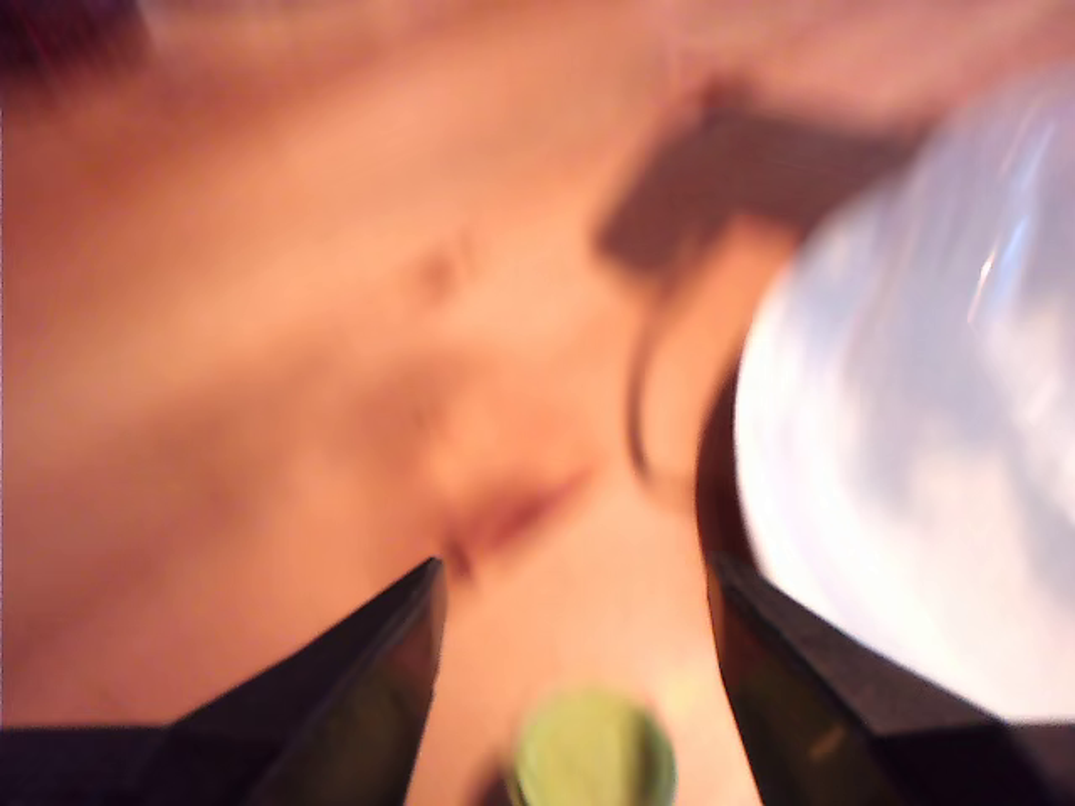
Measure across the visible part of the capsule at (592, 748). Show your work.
Physical size ~ 2.7 cm
Edges: (514, 748), (672, 748)
Apparent size = 672 - 514 = 158 px
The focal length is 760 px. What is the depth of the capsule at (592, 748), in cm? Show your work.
Distance from the camera = focal length * physical size / apparent size = 760 * 2.7 / 158 = 13.0 cm
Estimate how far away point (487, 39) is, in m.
0.314
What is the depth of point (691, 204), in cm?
25.9
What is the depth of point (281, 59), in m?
0.305
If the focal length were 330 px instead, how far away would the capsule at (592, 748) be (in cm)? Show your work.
Distance from the camera = focal length * physical size / apparent size = 330 * 2.7 / 158 = 5.6 cm
